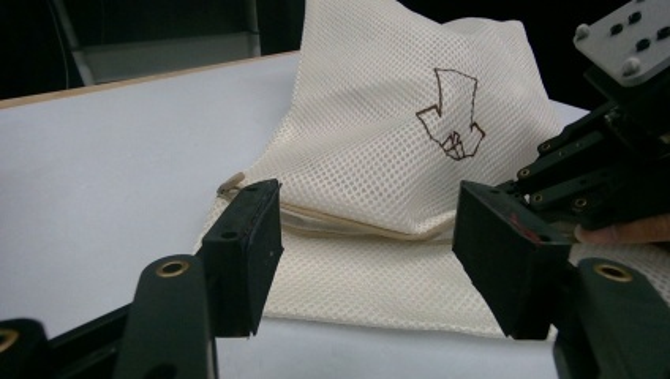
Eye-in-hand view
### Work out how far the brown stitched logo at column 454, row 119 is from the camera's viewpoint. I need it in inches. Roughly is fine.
Roughly 9 inches.

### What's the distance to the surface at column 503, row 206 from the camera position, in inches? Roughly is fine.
Roughly 3 inches.

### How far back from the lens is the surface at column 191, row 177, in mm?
Roughly 273 millimeters.

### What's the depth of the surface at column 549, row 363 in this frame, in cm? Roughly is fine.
Roughly 17 centimeters.

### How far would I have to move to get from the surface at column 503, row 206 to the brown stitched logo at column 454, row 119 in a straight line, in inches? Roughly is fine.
Roughly 6 inches.

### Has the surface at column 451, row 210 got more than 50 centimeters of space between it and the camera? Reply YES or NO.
NO.

